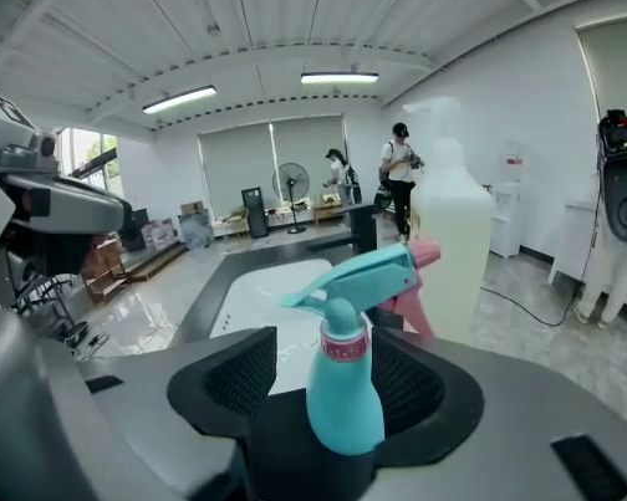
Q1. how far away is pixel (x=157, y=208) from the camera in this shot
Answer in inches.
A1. 152.3 inches

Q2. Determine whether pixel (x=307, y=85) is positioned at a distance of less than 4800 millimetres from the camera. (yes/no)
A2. yes

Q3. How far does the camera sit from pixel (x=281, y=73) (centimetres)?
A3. 233.6 centimetres

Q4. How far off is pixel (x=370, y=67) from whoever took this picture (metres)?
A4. 2.256 metres

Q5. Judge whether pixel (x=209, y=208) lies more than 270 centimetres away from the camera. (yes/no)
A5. yes

